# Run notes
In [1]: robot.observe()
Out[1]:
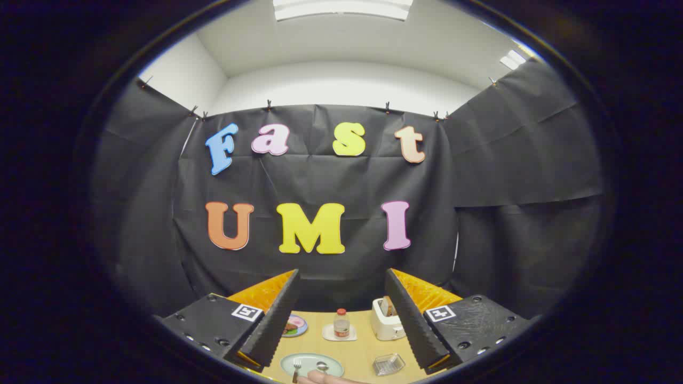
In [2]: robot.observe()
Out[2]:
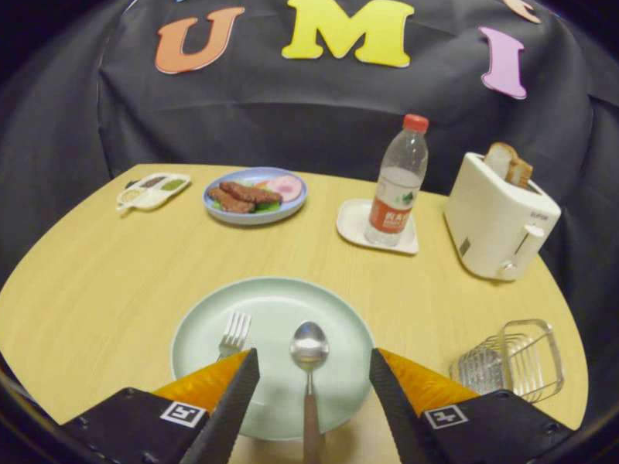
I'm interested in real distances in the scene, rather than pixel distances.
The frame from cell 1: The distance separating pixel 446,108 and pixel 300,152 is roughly 136.4 centimeters.
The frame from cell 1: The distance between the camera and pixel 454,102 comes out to 120.3 centimeters.
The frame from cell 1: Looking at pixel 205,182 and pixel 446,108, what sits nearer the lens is pixel 205,182.
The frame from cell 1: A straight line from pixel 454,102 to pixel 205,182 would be 222.5 centimeters long.
